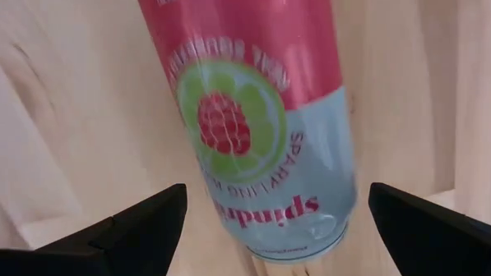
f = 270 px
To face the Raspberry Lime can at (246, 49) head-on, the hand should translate 0.013 m to the left and 0.055 m up.
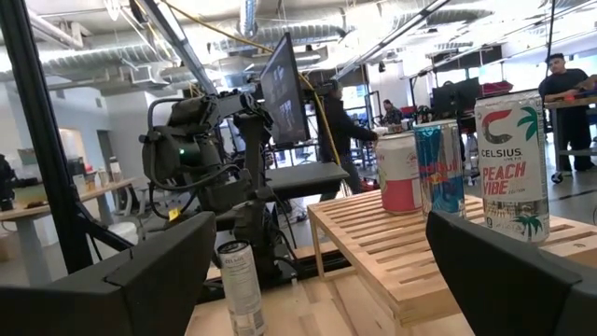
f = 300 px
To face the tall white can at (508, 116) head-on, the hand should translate 0.195 m to the right and 0.002 m up.
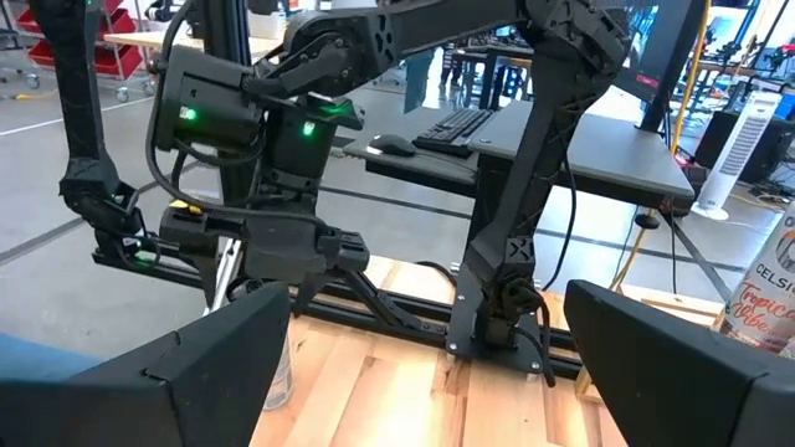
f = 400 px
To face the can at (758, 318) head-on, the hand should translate 0.254 m to the right and 0.109 m down.
